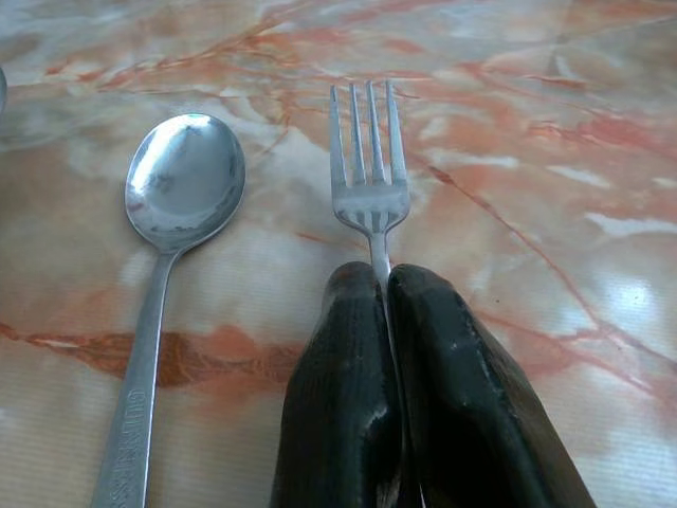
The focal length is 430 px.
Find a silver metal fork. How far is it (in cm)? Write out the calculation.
Pixel: (372, 205)
Opposite edges: (332, 202), (408, 196)
Size in pixels = sqrt((408 - 332)**2 + (202 - 196)**2) = 76 px
Physical size ~ 2.5 cm
Depth = focal length * physical size / size in pixels = 430 * 2.5 / 76 = 14.1 cm
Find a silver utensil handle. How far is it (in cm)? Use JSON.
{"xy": [123, 475], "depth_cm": 9.1}
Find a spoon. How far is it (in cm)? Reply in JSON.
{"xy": [184, 189], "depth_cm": 14.6}
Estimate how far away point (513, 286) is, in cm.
12.9
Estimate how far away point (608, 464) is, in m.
0.10
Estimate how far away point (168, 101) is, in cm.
20.8
